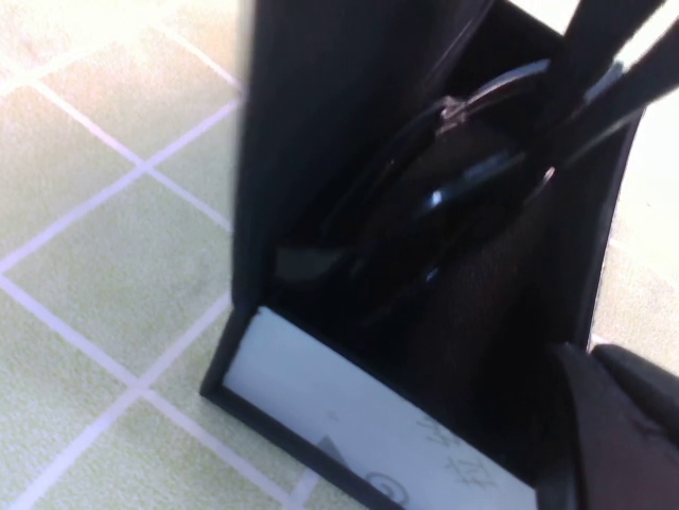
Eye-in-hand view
(1) If I drew a straight line from point [89, 77] to point [50, 363], how long would it be?
A: 0.16 metres
B: 0.09 metres
Solution: B
(2) Does the camera see point [89, 77] from a shorter distance than point [653, 326]?
A: No
B: Yes
Solution: B
(3) How far off is point [118, 122] from whoever took this picture?
A: 0.18 metres
B: 0.26 metres
Solution: A
(4) In this picture, how far from the camera is point [137, 255]?
A: 0.28 metres
B: 0.16 metres
C: 0.09 metres
Solution: B
(5) Out of point [109, 260] and point [50, 419], which is closer in?
A: point [109, 260]
B: point [50, 419]
Solution: B
(6) Find the distance between point [50, 363] and the camera.
A: 0.07 metres
B: 0.26 metres
C: 0.14 metres
Solution: C
(7) What's the straight distance from point [137, 255] over to point [118, 122]?
A: 0.05 metres
B: 0.02 metres
C: 0.01 metres
Solution: A
